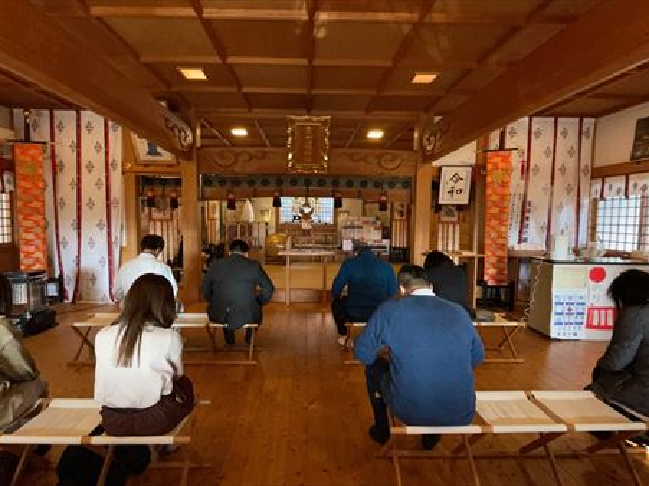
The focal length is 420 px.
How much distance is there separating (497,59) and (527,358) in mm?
3036

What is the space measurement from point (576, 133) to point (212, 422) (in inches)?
277

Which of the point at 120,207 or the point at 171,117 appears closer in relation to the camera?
the point at 171,117

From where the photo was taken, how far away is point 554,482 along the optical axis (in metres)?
2.35

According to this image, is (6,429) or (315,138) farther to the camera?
(315,138)

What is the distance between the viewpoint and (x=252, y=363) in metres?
4.00

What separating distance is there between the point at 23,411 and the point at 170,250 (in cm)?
831

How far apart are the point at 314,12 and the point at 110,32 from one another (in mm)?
1800

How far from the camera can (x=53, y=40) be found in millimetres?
2246

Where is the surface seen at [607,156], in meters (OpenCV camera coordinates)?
(4.40, -1.35, 6.71)

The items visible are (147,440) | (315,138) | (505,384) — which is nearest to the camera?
(147,440)

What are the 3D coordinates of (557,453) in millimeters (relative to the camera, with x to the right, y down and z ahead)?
(1407, 1277, 2602)

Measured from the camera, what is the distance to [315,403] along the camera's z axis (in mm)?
3218

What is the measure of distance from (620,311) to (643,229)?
4979 millimetres

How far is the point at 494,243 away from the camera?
6.50 metres

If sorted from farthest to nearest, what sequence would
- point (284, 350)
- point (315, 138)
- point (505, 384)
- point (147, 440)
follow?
point (315, 138), point (284, 350), point (505, 384), point (147, 440)

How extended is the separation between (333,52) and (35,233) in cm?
475

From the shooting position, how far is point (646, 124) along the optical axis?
19.5ft

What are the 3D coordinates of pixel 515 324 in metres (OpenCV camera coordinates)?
(1.87, 0.80, 4.21)

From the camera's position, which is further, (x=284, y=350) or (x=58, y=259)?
(x=58, y=259)

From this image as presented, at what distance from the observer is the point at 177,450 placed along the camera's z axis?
2.53 m

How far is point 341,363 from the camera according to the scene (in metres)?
4.08

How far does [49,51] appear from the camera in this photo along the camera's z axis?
7.24 feet
